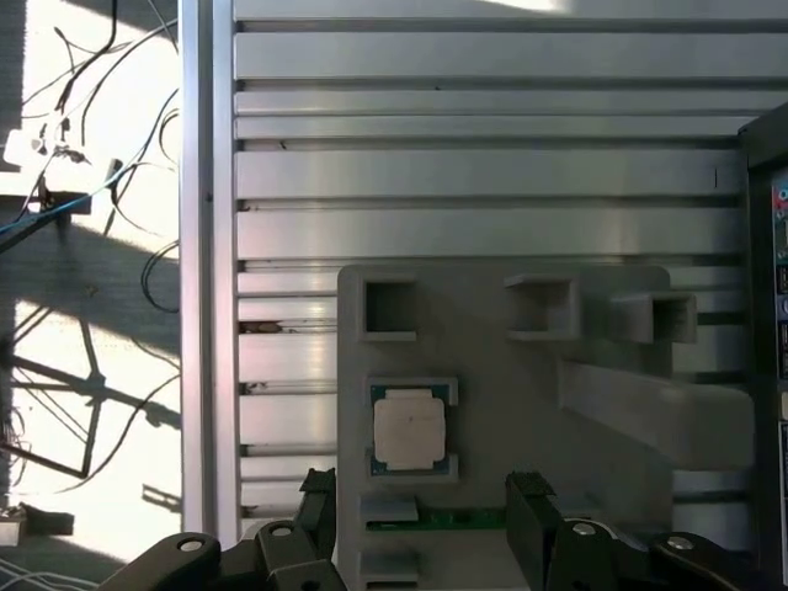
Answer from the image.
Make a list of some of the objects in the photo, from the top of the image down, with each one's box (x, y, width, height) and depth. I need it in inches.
black electronic device: [739, 105, 49, 479], 11.5 in
green RAM module: [367, 507, 139, 25], 11.6 in

